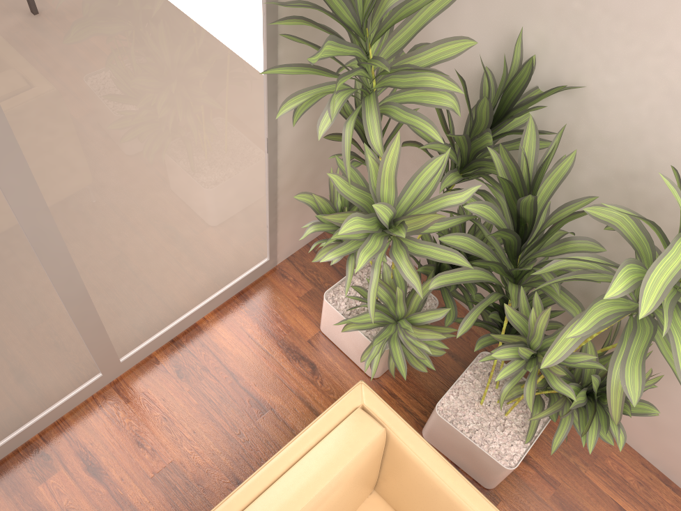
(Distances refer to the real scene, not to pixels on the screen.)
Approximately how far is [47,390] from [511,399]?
6.49 ft

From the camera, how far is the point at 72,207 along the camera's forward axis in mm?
2074

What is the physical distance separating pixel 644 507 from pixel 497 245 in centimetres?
160

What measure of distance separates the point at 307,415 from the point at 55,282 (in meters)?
1.30

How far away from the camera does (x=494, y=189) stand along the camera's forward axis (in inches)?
85.2

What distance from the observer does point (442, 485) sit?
1991mm

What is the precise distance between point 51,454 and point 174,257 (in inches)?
41.7

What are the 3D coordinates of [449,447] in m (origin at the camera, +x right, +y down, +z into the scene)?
(0.50, 0.88, 2.77)

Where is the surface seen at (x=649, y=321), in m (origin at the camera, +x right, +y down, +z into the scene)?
(0.78, 0.17, 1.55)

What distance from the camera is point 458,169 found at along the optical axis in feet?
7.94

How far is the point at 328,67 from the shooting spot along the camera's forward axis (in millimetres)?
2651

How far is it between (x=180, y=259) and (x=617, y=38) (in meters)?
1.86

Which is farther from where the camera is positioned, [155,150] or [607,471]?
[607,471]

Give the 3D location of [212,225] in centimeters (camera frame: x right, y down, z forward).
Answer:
(-56, -13, 273)

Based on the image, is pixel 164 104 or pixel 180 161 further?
pixel 180 161

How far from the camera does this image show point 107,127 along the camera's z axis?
1981mm

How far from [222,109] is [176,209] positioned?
0.45 metres

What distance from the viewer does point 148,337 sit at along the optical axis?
2.91 meters

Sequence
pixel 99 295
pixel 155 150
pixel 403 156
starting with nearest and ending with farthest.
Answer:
pixel 155 150
pixel 99 295
pixel 403 156

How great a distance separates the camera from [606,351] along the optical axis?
97.8 inches

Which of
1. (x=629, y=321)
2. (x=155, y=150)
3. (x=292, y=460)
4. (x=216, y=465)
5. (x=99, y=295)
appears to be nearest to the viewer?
(x=629, y=321)

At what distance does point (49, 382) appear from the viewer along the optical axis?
8.42 ft

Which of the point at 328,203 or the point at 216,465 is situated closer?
the point at 328,203
